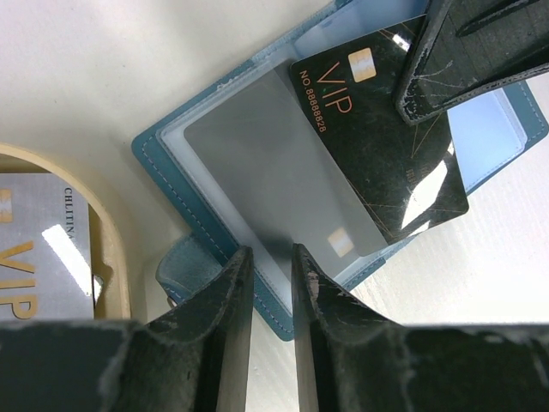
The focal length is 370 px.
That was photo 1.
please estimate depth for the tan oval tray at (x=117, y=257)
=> Around 10.3 centimeters
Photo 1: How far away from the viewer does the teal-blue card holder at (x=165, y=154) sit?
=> Around 13.9 centimeters
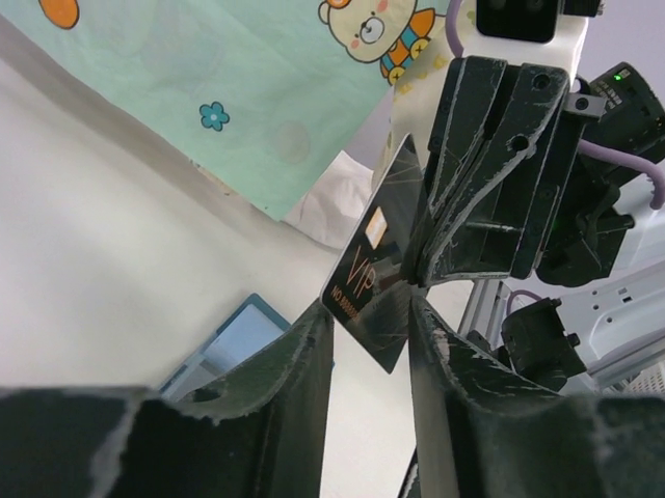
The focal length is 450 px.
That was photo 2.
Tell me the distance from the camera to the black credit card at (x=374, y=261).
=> Around 13.0 centimeters
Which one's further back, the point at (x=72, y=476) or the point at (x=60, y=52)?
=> The point at (x=60, y=52)
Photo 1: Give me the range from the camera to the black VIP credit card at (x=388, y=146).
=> Around 15.1 centimeters
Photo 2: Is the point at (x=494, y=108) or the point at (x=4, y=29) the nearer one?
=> The point at (x=494, y=108)
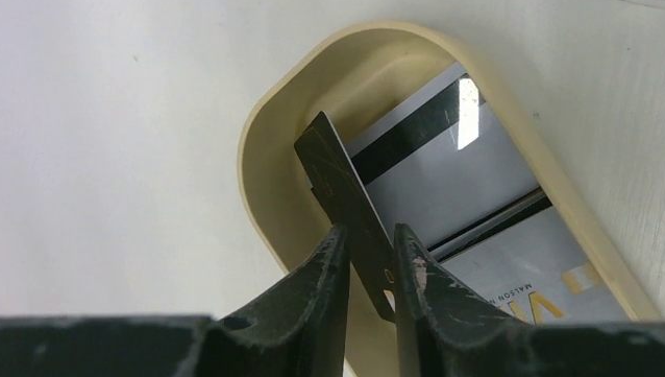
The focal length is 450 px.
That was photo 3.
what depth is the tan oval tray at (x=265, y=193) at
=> Around 18.8 centimeters
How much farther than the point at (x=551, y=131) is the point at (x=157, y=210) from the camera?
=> Around 11.3 centimeters
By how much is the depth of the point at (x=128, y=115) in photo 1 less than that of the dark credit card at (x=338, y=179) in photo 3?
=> 3.8 centimeters
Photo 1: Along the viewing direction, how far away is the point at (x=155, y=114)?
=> Around 14.3 centimeters
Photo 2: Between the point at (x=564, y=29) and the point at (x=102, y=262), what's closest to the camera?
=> The point at (x=564, y=29)
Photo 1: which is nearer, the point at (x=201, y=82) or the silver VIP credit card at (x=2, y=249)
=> The silver VIP credit card at (x=2, y=249)
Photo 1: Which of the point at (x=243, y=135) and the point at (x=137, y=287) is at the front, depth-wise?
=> The point at (x=137, y=287)
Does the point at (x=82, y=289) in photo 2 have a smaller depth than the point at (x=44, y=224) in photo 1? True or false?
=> False
